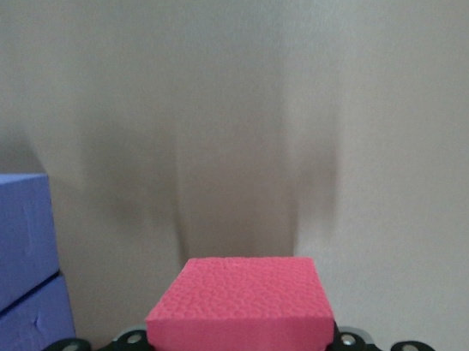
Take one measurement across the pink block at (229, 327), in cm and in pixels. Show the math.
Actual size ≈ 6.1 cm
Opposite edges: (147, 327), (333, 327)
Apparent size = 333 − 147 = 186 px
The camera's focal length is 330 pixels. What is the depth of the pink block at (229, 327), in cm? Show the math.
Distance from the camera = focal length × actual size / apparent size = 330 × 6.1 / 186 = 10.8 cm
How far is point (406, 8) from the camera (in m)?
0.177
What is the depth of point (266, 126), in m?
0.187
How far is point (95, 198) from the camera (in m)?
0.193
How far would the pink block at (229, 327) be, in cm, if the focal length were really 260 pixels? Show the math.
Distance from the camera = focal length × actual size / apparent size = 260 × 6.1 / 186 = 8.5 cm
